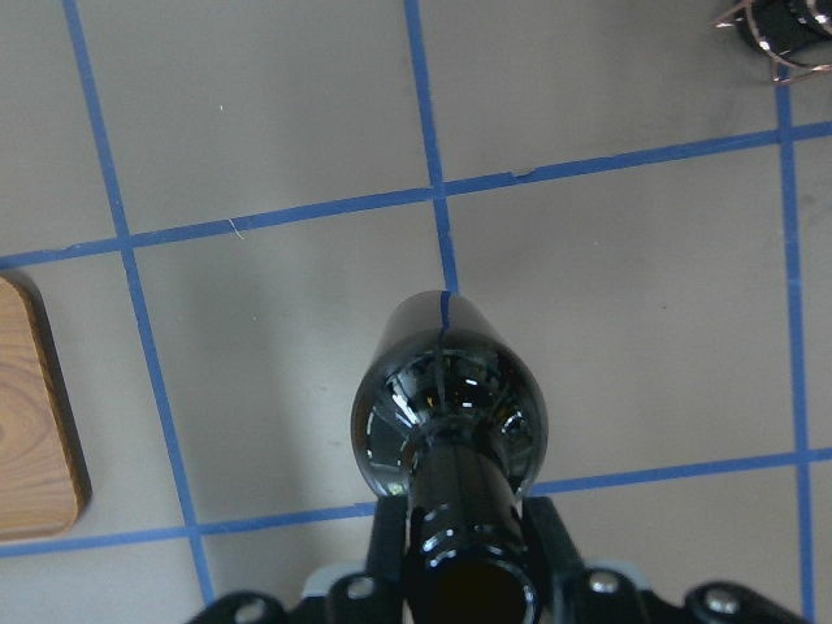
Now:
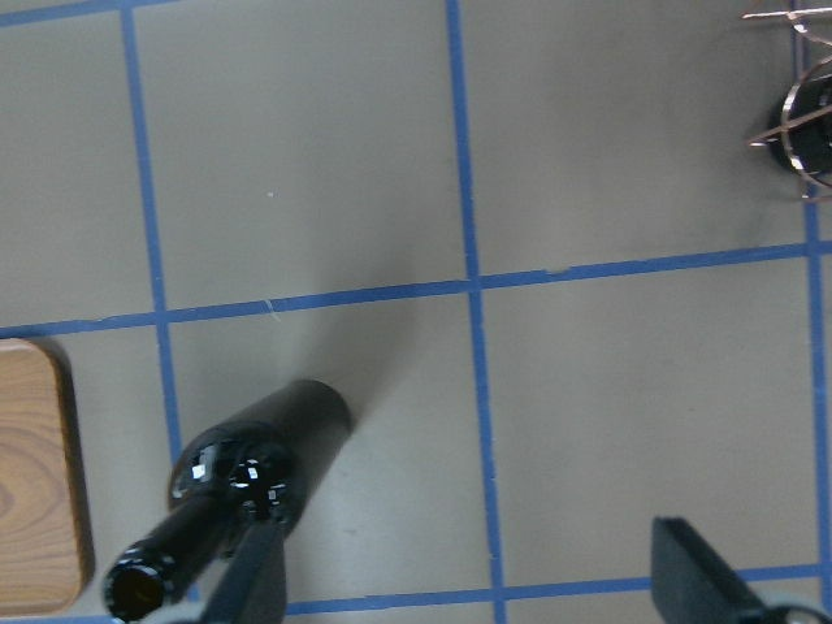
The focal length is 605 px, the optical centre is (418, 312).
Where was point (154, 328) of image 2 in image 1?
[118, 254]
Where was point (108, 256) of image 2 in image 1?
[65, 184]
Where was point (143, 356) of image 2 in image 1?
[112, 284]
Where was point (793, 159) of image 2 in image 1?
[760, 39]
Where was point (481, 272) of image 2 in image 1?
[445, 178]
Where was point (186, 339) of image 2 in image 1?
[152, 264]
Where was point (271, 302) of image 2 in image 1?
[233, 221]
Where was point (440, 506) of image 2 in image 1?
hidden
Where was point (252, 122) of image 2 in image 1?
[197, 32]
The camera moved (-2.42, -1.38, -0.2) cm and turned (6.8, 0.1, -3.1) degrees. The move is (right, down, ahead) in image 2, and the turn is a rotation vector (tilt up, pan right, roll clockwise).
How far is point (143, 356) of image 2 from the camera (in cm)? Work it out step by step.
Match in image 1: (112, 284)
Lens distortion: small
With the camera's turn undone = (112, 284) rotated by (-6.8, -0.1, 3.1) degrees = (111, 339)
Shift in x = 111 - 143 = -32 px
Pixels from centre = 111 - 418 = -307 px
Depth = (focal length * move right - pixels from centre * move ahead) / shift = (605 * (-2.42) - (-307) * (-0.2)) / (-32) = (-1464.1 - 61.4) / (-32) = -1525.5 / (-32) = 47.7 cm
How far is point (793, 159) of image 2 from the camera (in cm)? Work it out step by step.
Match in image 1: (760, 39)
Lens distortion: small
With the camera's turn undone = (760, 39) rotated by (-6.8, -0.1, 3.1) degrees = (756, 139)
Shift in x = 756 - 793 = -37 px
Pixels from centre = 756 - 418 = 338 px
Depth = (focal length * move right - pixels from centre * move ahead) / shift = (605 * (-2.42) - 338 * (-0.2)) / (-37) = (-1464.1 - (-67.6)) / (-37) = -1396.5 / (-37) = 37.7 cm
